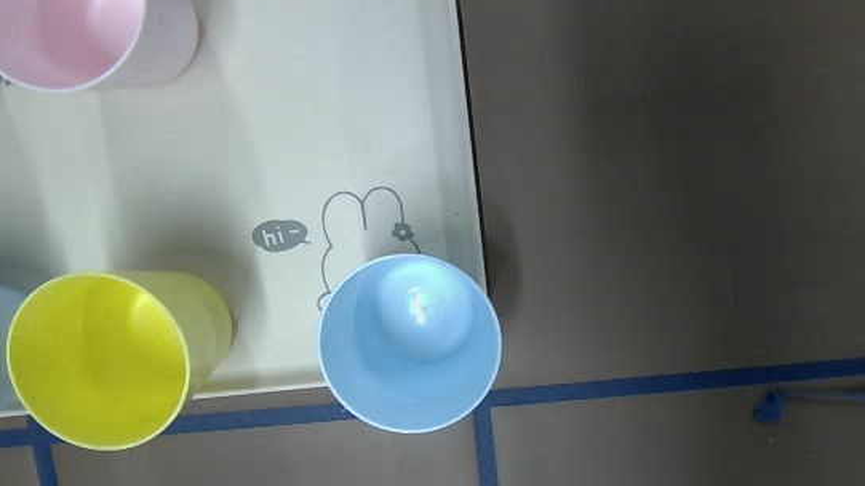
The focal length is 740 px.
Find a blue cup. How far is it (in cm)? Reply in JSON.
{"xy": [408, 344], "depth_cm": 37.0}
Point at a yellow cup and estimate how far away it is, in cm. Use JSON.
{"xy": [98, 360], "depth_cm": 34.8}
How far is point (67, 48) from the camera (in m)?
0.322
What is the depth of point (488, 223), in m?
0.374
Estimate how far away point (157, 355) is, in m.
0.370
